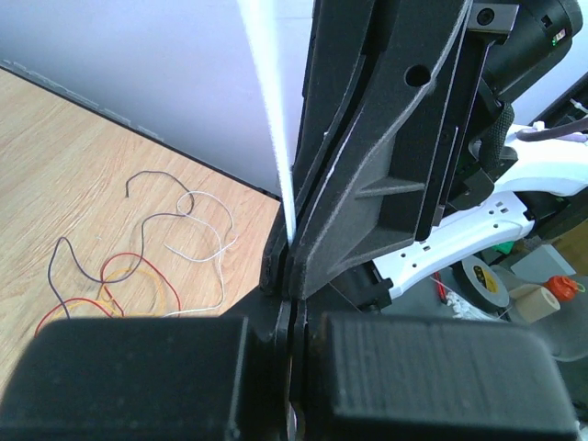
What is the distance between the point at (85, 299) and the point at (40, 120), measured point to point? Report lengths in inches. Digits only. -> 12.2
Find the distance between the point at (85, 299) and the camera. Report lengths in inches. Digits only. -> 16.1
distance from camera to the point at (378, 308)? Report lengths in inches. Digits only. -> 18.2
